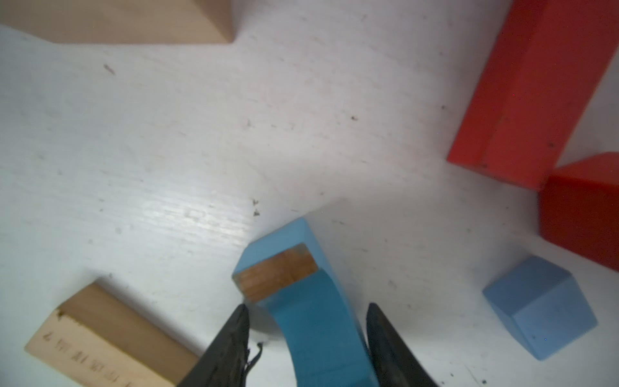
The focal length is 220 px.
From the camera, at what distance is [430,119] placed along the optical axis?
8.3 cm

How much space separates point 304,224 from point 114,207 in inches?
2.91

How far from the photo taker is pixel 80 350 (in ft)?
0.27

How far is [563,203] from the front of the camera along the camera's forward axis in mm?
85

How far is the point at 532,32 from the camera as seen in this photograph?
6.6cm

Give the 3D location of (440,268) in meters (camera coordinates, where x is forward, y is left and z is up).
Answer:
(0.100, -0.060, -0.033)

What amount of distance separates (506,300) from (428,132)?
7.8 centimetres

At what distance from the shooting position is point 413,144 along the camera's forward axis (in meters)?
0.08

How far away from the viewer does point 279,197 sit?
87 mm

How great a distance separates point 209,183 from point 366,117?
6.4cm

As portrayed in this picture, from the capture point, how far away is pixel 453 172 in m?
0.09

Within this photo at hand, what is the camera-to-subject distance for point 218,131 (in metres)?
0.08

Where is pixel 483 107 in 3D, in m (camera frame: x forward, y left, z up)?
(0.075, -0.060, 0.027)

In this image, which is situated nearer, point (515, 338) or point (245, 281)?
point (245, 281)

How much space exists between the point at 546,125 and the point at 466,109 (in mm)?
24

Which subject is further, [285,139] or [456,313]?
[456,313]

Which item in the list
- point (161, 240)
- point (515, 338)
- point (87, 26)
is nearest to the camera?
point (87, 26)
